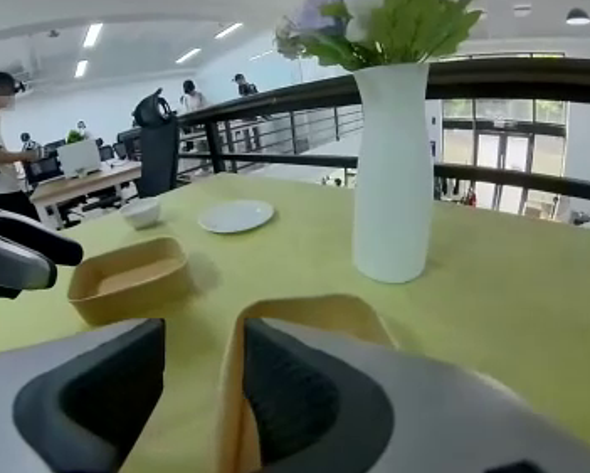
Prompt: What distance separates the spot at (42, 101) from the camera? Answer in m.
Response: Roughly 2.481 m

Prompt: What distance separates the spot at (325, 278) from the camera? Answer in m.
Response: Roughly 0.333 m

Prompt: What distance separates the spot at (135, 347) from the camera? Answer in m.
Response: Roughly 0.072 m

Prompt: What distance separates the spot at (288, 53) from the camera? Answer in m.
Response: Roughly 0.251 m

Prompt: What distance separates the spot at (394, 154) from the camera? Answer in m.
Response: Roughly 0.259 m

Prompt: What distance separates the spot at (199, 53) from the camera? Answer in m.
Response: Roughly 3.867 m

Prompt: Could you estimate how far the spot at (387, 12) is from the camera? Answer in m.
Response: Roughly 0.157 m

